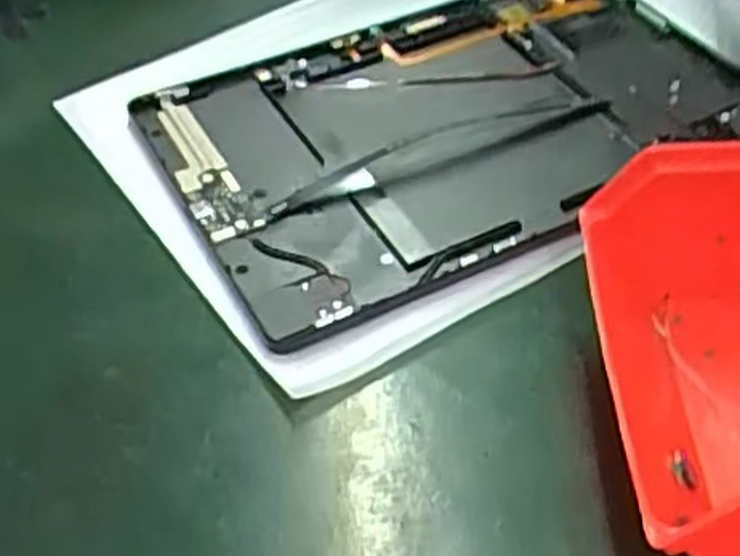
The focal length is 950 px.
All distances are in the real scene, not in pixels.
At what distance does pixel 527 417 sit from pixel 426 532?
0.168ft

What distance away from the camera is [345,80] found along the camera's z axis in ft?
1.391

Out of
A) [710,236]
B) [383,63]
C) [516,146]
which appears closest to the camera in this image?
[710,236]

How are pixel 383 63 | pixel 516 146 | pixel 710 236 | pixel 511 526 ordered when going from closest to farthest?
pixel 511 526 → pixel 710 236 → pixel 516 146 → pixel 383 63

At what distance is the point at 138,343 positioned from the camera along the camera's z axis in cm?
32.1

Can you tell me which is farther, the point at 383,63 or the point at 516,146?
the point at 383,63

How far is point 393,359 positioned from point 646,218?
0.094 meters

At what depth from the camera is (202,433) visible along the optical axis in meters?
0.297

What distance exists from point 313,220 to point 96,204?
0.086 meters

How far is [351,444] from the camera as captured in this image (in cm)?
29.1

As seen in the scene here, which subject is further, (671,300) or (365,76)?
(365,76)

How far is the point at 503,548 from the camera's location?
268 millimetres

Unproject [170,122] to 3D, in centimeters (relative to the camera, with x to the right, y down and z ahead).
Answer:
(-8.2, -6.4, 39.4)

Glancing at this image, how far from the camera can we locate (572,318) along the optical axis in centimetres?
32.9

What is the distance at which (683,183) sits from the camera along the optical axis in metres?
0.293

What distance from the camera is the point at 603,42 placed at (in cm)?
43.1

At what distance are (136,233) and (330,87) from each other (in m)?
0.113

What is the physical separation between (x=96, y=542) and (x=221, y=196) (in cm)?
14.2

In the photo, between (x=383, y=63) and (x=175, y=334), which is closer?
(x=175, y=334)

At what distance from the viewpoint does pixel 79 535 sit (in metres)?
0.278

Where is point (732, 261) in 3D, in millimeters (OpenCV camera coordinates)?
(122, -5, 317)

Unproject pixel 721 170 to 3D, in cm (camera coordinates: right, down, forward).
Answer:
(10.8, -3.3, 29.0)

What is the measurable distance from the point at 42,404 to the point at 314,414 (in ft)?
0.297
